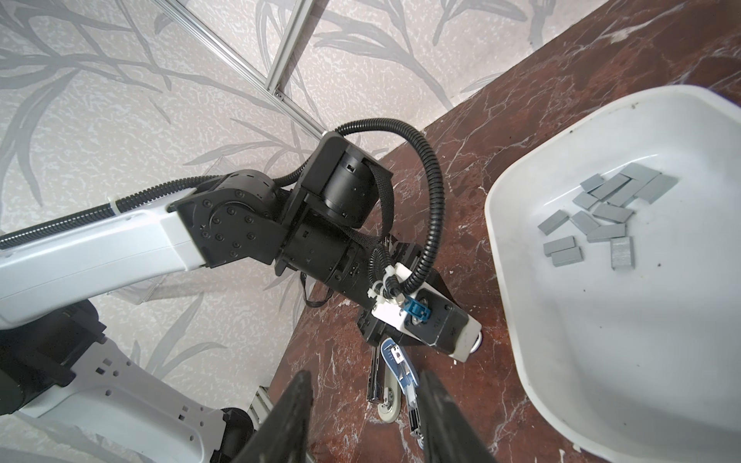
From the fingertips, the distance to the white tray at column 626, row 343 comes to 22.4 cm.
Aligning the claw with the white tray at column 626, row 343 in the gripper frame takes 20.0 cm right and 6.8 cm down.
